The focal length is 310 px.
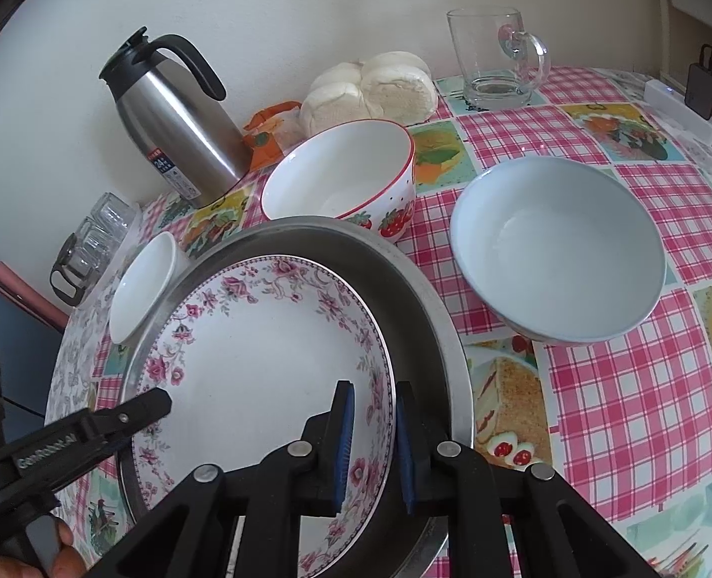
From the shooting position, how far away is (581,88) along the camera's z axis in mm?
245

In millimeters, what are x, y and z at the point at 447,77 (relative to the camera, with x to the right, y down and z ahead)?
(135, -331, 381)

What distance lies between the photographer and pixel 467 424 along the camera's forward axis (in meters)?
0.089

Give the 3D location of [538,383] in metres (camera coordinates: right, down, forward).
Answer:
(0.096, 0.049, 0.137)

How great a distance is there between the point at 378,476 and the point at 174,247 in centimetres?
23.8

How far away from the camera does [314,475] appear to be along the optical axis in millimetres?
69

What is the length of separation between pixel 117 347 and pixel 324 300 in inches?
13.88

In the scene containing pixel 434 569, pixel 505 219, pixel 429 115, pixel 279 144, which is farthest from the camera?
pixel 279 144

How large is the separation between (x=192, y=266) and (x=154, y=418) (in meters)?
0.108

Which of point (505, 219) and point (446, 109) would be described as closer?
point (505, 219)

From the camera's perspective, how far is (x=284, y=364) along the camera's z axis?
6.36 inches

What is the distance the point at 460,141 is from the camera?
255 mm

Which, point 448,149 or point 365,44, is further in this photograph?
point 365,44

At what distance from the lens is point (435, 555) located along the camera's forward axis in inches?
2.71

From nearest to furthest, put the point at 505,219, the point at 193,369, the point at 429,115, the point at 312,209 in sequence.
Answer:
the point at 505,219 → the point at 193,369 → the point at 312,209 → the point at 429,115

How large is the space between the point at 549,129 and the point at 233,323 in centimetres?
32.1

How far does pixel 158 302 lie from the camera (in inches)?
7.95

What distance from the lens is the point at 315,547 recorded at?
9.4 centimetres

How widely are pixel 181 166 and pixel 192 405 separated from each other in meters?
0.310

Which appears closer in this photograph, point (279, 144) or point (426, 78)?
point (426, 78)

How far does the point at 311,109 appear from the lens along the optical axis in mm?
276

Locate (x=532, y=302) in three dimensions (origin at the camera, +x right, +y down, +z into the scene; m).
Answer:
(0.089, 0.006, 0.137)

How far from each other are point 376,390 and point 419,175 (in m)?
0.195
